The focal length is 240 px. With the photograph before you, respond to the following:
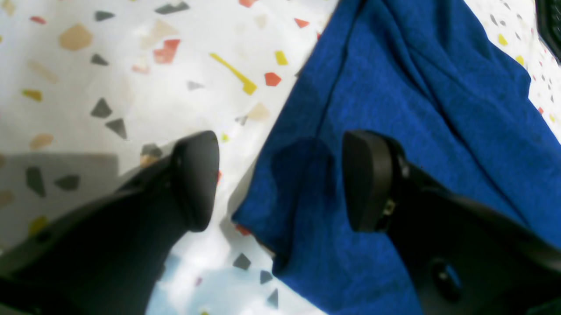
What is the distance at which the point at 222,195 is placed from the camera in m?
0.12

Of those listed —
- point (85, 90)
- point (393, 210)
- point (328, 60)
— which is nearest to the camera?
point (393, 210)

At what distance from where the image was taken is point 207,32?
0.408 ft

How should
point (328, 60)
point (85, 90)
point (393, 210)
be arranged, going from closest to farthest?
point (393, 210), point (85, 90), point (328, 60)

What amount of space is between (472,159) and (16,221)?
0.814 ft

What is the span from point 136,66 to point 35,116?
45mm

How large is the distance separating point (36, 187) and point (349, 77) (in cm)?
16.1

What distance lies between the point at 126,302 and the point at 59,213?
6.2 centimetres

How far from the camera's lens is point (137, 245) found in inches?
2.56

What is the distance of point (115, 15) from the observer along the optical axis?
0.364 feet

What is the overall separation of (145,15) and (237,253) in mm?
125

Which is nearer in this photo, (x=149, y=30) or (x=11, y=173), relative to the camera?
(x=11, y=173)

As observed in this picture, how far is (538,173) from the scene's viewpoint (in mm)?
179

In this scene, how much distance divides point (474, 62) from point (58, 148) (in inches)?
10.27

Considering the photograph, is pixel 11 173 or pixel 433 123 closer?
pixel 11 173

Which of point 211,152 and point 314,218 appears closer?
point 211,152

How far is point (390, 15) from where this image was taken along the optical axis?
6.25 inches

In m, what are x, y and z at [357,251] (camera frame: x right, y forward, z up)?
(0.040, 0.128, -0.049)

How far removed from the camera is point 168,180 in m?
0.08

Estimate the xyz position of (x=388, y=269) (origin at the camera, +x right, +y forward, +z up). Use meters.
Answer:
(0.058, 0.131, -0.061)

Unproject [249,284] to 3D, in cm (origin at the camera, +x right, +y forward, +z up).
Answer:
(-1.7, 11.5, -6.0)

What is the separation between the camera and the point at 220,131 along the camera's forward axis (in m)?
0.12

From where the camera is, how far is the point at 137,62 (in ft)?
0.37
